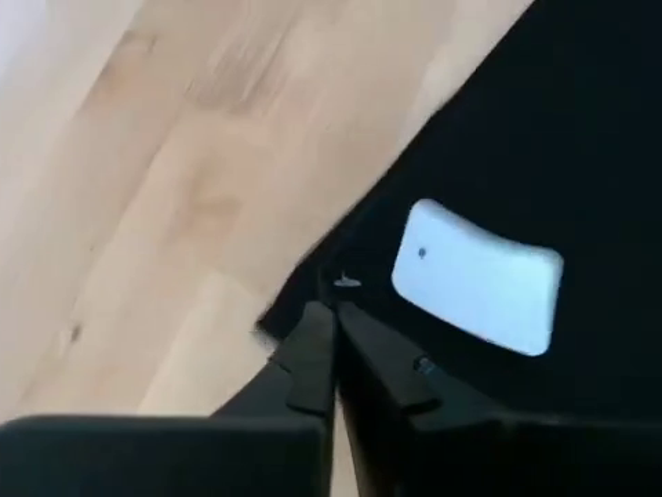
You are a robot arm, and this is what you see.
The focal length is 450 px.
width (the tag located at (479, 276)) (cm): 4.0
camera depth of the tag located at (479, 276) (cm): 17.6
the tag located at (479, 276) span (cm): 6.4
